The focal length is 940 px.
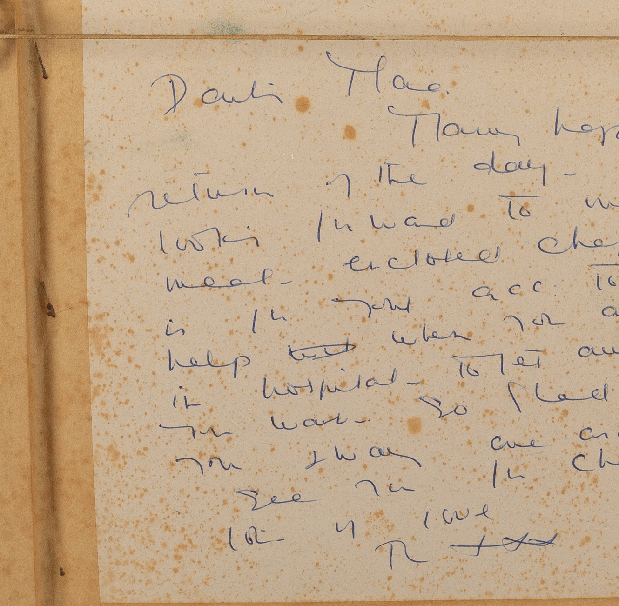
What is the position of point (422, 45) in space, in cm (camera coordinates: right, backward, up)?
(7, -54, 15)

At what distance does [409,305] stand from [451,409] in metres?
0.07

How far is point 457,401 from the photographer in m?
0.56

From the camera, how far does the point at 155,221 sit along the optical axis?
1.86ft

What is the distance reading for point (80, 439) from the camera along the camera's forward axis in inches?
23.0

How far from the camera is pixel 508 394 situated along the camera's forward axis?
1.83 feet

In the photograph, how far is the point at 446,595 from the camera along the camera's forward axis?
22.5 inches

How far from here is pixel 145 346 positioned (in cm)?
57

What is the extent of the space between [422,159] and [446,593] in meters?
0.26

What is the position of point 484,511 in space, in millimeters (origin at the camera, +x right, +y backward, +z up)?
(107, -566, -127)

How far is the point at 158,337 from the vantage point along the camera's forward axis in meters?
0.57

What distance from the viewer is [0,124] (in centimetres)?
57

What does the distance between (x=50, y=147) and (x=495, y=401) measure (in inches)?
12.1

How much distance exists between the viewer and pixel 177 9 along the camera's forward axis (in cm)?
55

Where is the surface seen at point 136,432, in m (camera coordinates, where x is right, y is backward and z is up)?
(-0.10, -0.58, -0.08)

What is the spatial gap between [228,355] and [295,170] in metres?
0.12

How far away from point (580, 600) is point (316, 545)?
6.5 inches

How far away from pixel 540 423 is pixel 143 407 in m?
0.24
